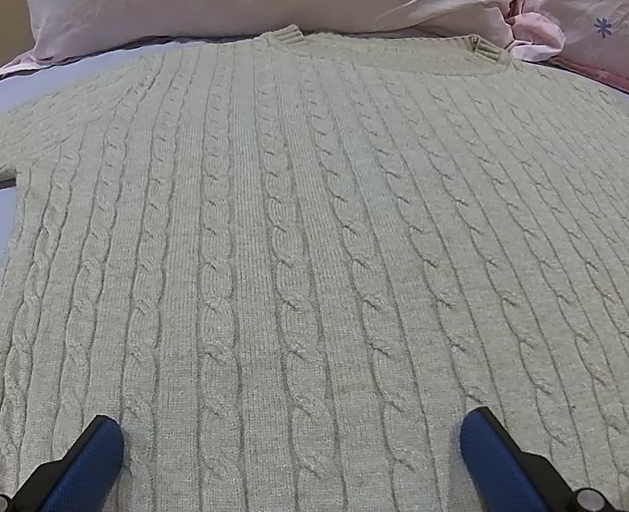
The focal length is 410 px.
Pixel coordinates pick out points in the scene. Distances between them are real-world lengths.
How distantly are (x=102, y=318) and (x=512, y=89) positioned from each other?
326 mm

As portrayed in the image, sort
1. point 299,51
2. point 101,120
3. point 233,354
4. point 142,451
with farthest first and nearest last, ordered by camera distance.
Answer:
point 299,51
point 101,120
point 233,354
point 142,451

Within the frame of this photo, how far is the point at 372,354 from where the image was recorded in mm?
127

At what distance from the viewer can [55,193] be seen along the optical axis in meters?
0.18

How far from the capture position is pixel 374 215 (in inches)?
6.74

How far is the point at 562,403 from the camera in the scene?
11.4cm

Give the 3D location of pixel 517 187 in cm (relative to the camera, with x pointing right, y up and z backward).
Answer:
(10.5, 3.8, -19.3)

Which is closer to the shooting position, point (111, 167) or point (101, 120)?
point (111, 167)

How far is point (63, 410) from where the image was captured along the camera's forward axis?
106mm

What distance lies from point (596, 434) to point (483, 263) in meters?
0.08

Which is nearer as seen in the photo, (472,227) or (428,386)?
(428,386)

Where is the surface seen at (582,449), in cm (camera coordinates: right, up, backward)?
(9.1, -5.9, -10.3)

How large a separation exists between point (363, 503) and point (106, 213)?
0.514ft

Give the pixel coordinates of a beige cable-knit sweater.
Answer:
(294,269)

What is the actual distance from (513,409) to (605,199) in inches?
6.31

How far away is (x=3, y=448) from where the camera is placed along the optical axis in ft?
0.30

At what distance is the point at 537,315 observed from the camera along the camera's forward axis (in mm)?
139

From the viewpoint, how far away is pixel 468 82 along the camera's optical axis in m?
0.29
